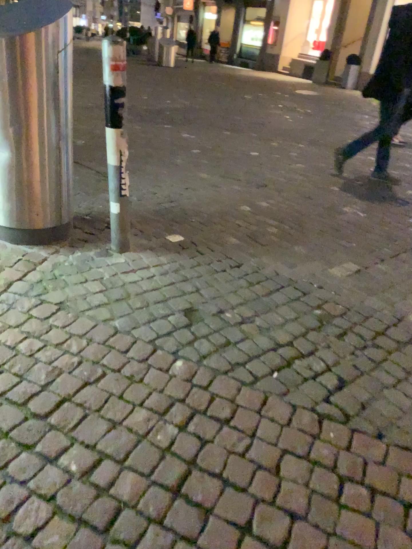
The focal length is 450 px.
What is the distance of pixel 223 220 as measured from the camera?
11.0 ft

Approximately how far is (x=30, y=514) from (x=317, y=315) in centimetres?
158

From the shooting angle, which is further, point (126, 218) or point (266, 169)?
point (266, 169)

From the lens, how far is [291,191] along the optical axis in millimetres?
4129

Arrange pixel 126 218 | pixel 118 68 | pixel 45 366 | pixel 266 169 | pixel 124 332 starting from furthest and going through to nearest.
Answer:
1. pixel 266 169
2. pixel 126 218
3. pixel 118 68
4. pixel 124 332
5. pixel 45 366

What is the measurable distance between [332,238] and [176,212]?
3.81 ft

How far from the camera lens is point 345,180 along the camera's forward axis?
4.57 meters

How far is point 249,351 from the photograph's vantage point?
200cm

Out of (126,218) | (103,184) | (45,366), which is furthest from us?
(103,184)

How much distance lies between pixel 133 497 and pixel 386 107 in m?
4.06

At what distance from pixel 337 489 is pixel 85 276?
5.17 feet

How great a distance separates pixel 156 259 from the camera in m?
2.69

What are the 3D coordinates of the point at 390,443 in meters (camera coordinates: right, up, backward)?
(0.67, -0.63, -1.62)

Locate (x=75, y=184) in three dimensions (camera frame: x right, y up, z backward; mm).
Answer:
(-1083, 700, -3764)

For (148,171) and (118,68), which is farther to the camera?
(148,171)

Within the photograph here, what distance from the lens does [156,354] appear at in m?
1.92

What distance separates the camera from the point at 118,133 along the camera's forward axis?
237 cm

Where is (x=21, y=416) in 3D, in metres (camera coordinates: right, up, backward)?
(-0.63, -0.51, -1.56)

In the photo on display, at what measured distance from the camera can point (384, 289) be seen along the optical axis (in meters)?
2.63

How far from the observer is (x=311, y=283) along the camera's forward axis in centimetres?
262

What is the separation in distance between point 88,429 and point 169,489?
1.17 feet

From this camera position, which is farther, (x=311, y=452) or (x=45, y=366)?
(x=45, y=366)

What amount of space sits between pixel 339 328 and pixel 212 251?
97 cm
